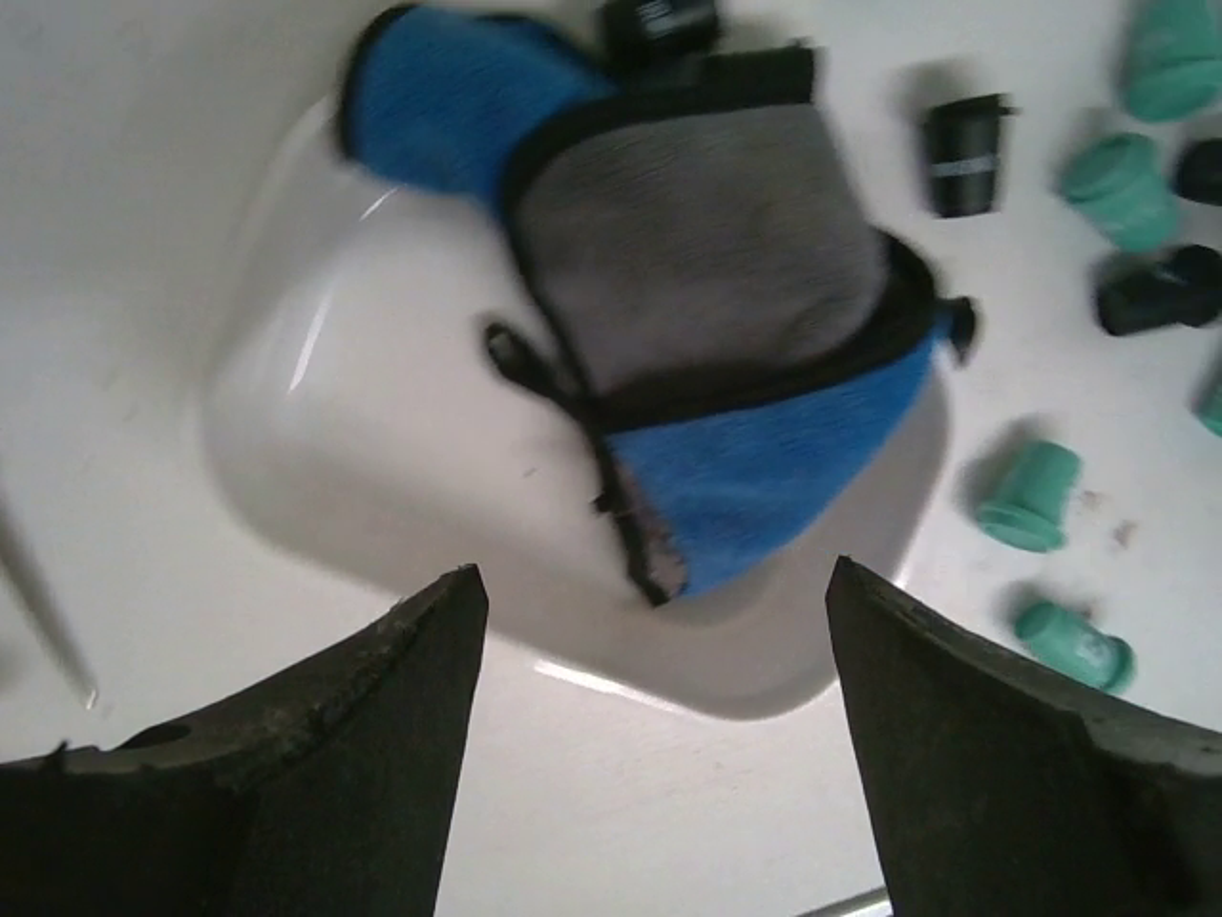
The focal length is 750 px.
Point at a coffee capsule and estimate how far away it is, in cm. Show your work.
Pixel: (1032, 497)
Edge pixels: (1015, 548), (1040, 440)
Apparent size = sqrt((1040 - 1015)^2 + (548 - 440)^2) = 111 px
True size: about 4.8 cm
Depth = focal length * true size / apparent size = 750 * 4.8 / 111 = 32.4 cm
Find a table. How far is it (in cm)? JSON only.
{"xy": [631, 824], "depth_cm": 34.0}
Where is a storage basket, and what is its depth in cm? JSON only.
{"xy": [287, 383], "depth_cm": 28.7}
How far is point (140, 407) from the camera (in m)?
0.284
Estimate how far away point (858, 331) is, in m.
0.241
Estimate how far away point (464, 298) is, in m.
0.293
